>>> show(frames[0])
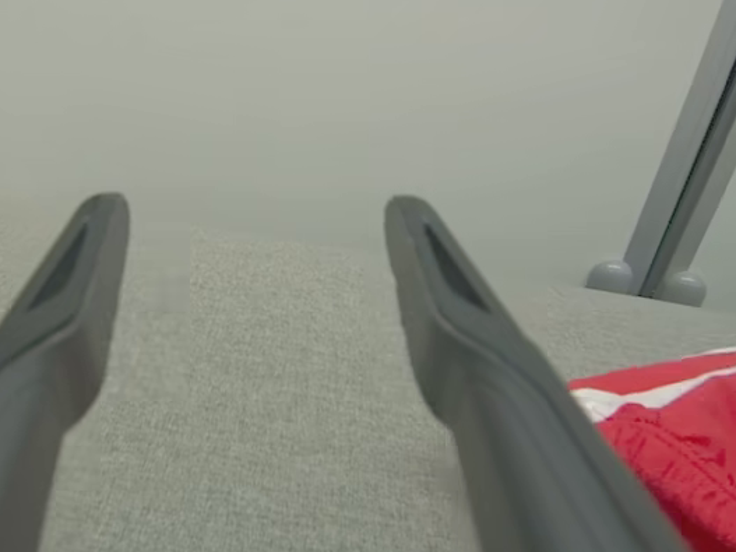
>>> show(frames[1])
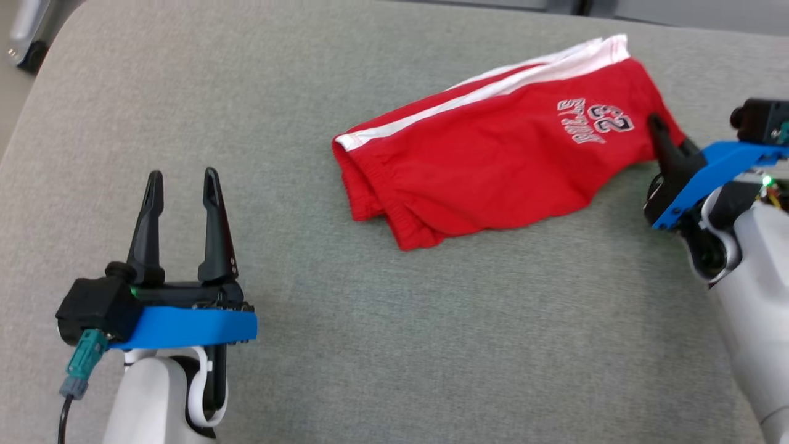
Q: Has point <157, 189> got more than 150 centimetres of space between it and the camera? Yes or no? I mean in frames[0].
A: no
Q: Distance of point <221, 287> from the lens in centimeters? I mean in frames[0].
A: approx. 35 centimetres
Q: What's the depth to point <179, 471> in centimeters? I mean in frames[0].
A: approx. 24 centimetres
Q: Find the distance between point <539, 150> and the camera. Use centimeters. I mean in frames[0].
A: approx. 65 centimetres
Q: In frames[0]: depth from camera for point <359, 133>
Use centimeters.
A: approx. 65 centimetres
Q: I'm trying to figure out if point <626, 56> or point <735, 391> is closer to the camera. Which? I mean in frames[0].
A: point <735, 391>
